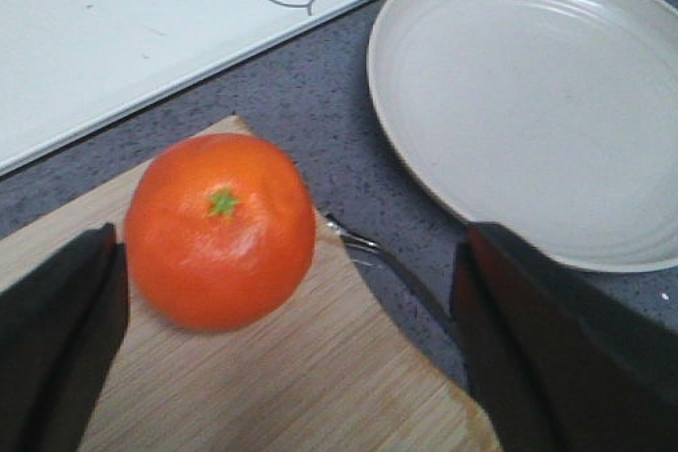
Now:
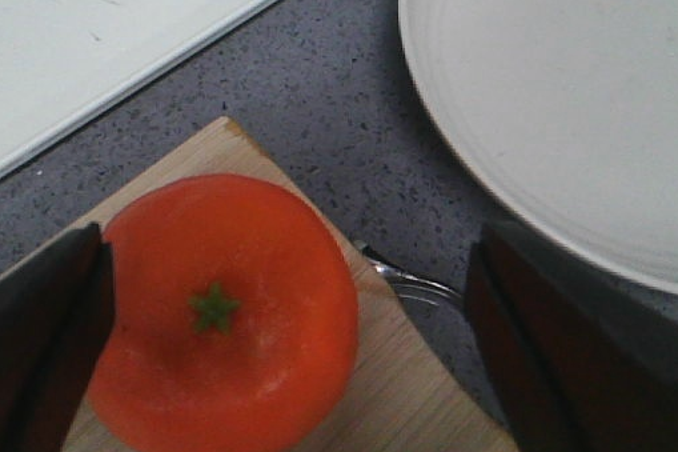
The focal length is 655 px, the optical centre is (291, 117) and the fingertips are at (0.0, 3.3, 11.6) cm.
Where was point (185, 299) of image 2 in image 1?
[205, 196]
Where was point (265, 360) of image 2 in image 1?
[253, 237]
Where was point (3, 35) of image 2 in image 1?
[76, 48]
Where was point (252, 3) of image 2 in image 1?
[262, 41]
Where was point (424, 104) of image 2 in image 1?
[381, 124]
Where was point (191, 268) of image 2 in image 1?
[210, 179]
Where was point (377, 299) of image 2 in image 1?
[331, 247]
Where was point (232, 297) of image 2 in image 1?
[235, 198]
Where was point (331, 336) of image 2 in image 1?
[295, 232]
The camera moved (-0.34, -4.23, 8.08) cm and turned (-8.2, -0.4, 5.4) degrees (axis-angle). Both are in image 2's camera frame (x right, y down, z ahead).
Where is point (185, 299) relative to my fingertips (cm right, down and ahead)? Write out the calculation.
Match in image 1: (205, 196)
Lens distortion: small
Without the rotation = (205, 196) rotated by (8.2, 0.4, -5.4) degrees = (214, 109)
Shift in y = 109 - 299 = -190 px
Pixels from centre = 109 - 117 = -8 px
Depth = (focal length · move down - pixels from centre · move ahead) / shift = (655 · (-4.23) - (-8) · 8.08) / (-190) = (-2770.65 - (-64.64)) / (-190) = -2706.01 / (-190) = 14.2 cm
Right of the camera = (x - centre x) · depth / focal length = (185 - 291) · 14.2 / 655 = -2.3 cm
Down from the camera = (y - centre y) · depth / focal length = (299 - 117) · 14.2 / 655 = 3.9 cm
From the fingertips = (right, down, depth) - fingertips = (-2.3, 3.9, 14.2) - (0.0, 3.3, 11.6) = (-2.3, 0.6, 2.6) cm
Between the fingers? no
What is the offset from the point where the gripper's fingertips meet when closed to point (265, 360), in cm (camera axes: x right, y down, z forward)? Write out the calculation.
Match in image 1: (253, 237)
Lens distortion: small
Without the rotation = (253, 237) rotated by (8.2, 0.4, -5.4) degrees = (265, 145)
Shift in y = 145 - 360 = -215 px
Pixels from centre = 145 - 117 = 28 px
Depth = (focal length · move down - pixels from centre · move ahead) / shift = (655 · (-4.23) - 28 · 8.08) / (-215) = (-2770.65 - 226.24) / (-215) = -2996.89 / (-215) = 13.9 cm
Right of the camera = (x - centre x) · depth / focal length = (265 - 291) · 13.9 / 655 = -0.6 cm
Down from the camera = (y - centre y) · depth / focal length = (360 - 117) · 13.9 / 655 = 5.2 cm
From the fingertips = (right, down, depth) - fingertips = (-0.6, 5.2, 13.9) - (0.0, 3.3, 11.6) = (-0.6, 1.9, 2.3) cm
Between the fingers? no
